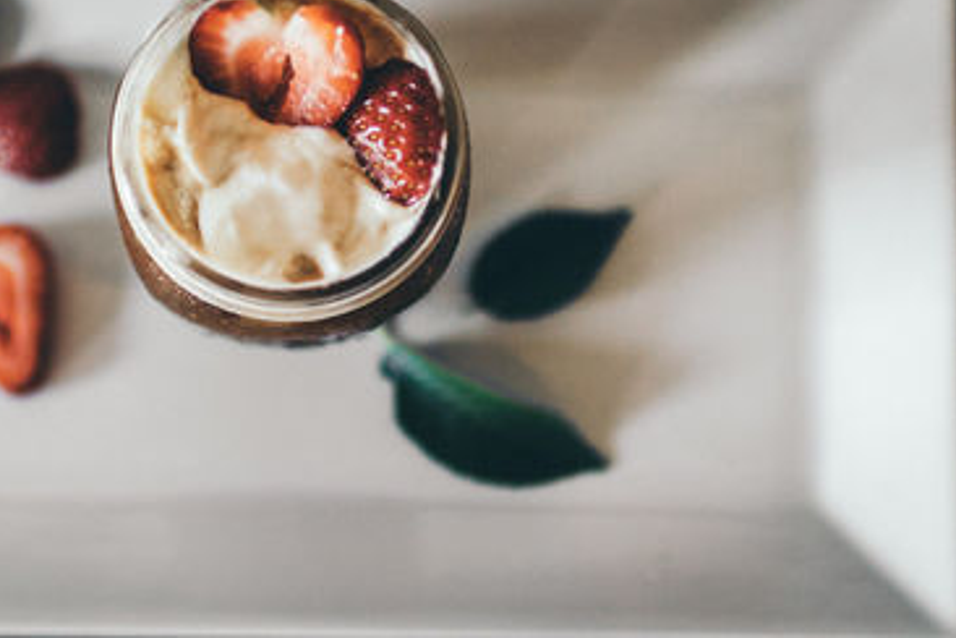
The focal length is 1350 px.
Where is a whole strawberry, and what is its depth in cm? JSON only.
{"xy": [398, 129], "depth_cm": 30.2}
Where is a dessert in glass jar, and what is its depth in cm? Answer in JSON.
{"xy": [288, 158], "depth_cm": 29.4}
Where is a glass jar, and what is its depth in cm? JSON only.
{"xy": [286, 302], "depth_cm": 29.7}
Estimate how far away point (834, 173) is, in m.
0.39
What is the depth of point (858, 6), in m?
0.37
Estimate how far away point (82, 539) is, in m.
0.38
